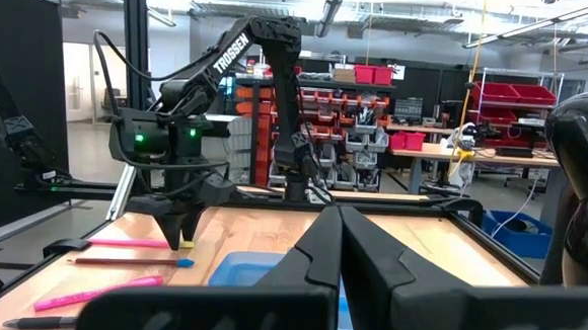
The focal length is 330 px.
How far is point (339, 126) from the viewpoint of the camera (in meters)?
2.281

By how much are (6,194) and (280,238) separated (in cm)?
257.2

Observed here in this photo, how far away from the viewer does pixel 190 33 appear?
190.08 inches

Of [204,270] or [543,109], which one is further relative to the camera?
[543,109]

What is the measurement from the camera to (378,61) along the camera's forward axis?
474.6cm

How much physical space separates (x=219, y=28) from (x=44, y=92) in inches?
113.32

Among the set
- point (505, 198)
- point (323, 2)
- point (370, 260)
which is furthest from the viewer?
point (323, 2)

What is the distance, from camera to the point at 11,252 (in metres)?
2.093

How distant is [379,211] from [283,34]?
439mm

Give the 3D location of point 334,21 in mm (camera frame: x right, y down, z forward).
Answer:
(579, -2062, 4737)

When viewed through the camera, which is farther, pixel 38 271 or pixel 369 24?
pixel 369 24

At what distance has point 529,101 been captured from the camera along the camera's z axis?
11.570 ft

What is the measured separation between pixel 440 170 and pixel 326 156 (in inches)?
81.14

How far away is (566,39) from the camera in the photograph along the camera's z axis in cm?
465.8

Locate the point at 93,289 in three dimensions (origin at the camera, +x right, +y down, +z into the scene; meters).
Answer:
(-0.256, 0.159, 0.432)

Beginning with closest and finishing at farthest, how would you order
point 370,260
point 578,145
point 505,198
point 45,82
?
point 370,260, point 578,145, point 45,82, point 505,198

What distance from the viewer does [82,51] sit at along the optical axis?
14.712 feet

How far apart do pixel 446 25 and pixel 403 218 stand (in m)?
4.832

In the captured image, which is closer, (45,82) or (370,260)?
(370,260)

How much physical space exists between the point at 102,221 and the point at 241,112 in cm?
215.8

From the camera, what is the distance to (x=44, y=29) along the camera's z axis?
251.8 cm

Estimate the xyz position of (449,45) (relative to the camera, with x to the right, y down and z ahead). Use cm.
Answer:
(225.9, -174.2, 471.0)

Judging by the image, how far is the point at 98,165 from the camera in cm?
333.0
